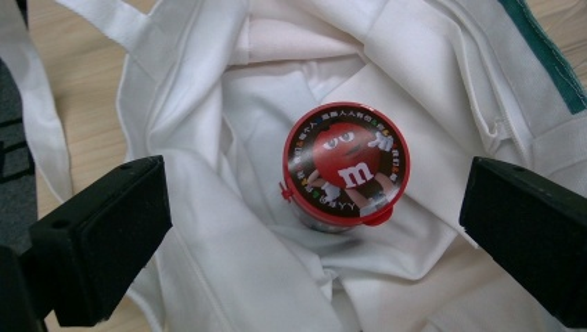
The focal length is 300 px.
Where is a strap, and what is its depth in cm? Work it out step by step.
Pixel: (43, 129)
Edge pixels: (22, 103), (51, 94)
Size in pixels = sqrt((51 - 22)^2 + (103 - 94)^2) = 30 px
Physical size ≈ 2.3 cm
Distance = focal length * physical size / size in pixels = 300 * 2.3 / 30 = 23.0 cm
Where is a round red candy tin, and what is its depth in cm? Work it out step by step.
Pixel: (345, 151)
Edge pixels: (284, 167), (409, 167)
Size in pixels = 409 - 284 = 125 px
Physical size ≈ 6.2 cm
Distance = focal length * physical size / size in pixels = 300 * 6.2 / 125 = 14.9 cm
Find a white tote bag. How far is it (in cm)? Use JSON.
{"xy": [453, 64], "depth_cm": 21.2}
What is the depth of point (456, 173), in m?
0.210
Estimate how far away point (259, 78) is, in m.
0.244
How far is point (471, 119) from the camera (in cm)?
20.2
